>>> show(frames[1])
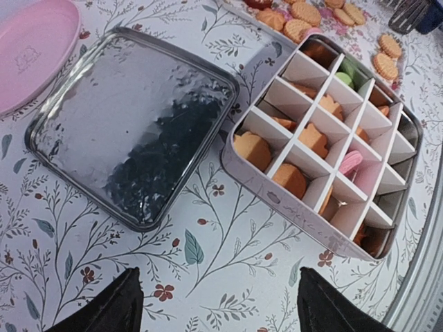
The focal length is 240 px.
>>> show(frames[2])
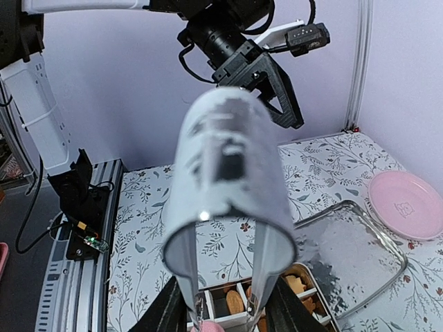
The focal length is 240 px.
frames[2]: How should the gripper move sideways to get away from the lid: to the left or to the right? left
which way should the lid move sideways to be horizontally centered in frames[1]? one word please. right
